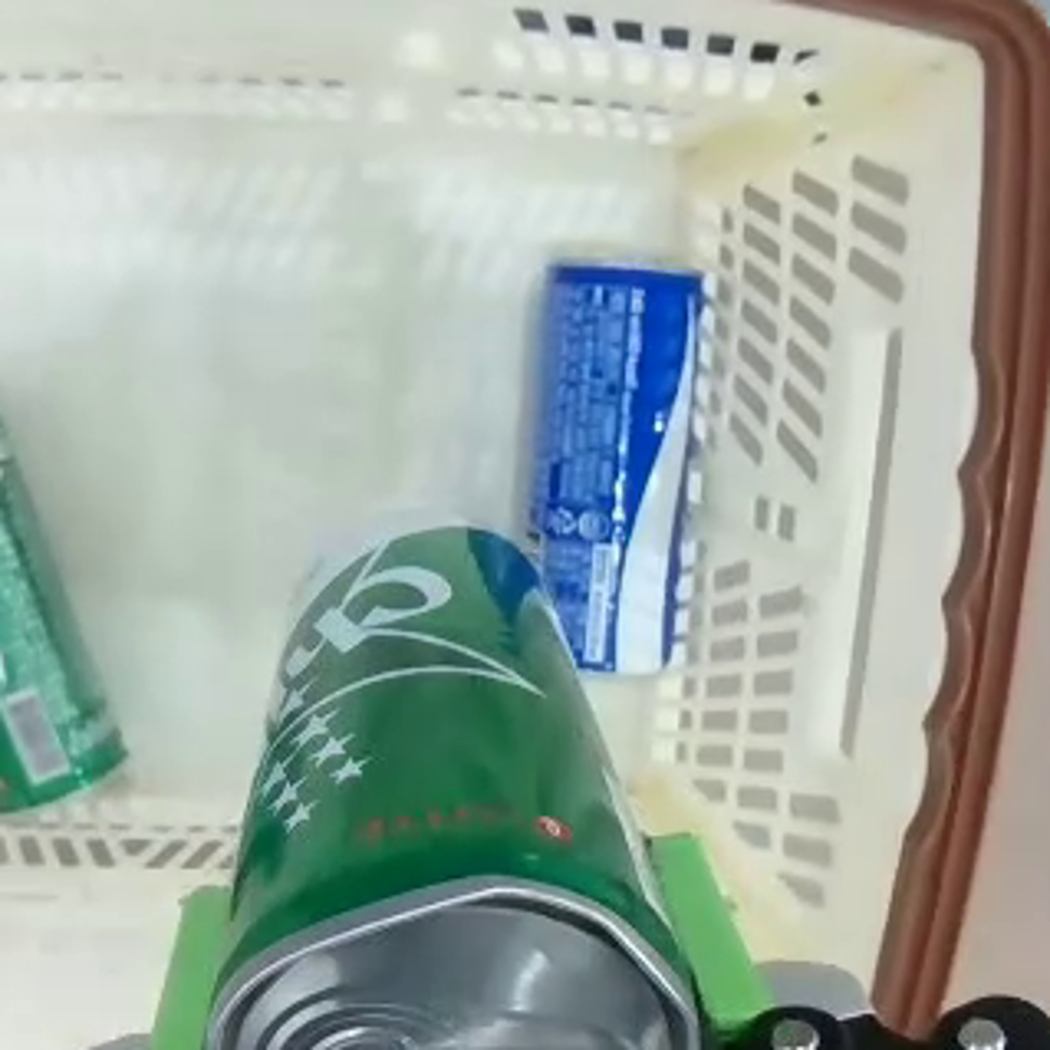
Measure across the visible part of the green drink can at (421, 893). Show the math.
Real size ≈ 4.2 cm
Edges: (229, 942), (640, 839)
Apparent size = sqrt((640 - 229)^2 + (942 - 839)^2) = 424 px
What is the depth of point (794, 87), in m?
0.289
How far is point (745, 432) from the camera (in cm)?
35.5
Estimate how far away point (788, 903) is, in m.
0.310
